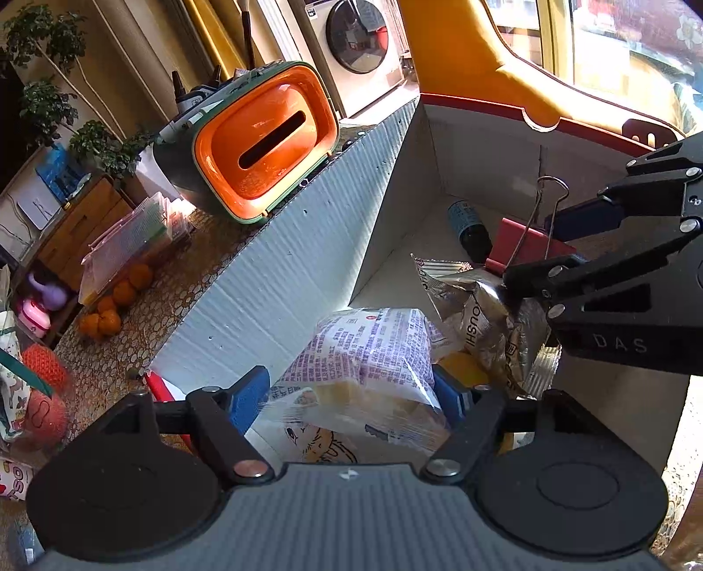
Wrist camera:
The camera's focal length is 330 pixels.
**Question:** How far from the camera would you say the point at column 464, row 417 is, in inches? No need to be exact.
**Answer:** ~3 in.

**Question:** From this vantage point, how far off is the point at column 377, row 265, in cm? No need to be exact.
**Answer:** ~27 cm.

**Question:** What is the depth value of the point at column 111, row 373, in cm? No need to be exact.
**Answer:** ~32 cm.

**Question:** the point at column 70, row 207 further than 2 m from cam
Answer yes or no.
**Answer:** No.

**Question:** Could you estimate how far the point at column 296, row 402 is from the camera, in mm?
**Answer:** ~124 mm.

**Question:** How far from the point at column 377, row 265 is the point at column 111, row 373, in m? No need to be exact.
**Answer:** ~0.34 m.

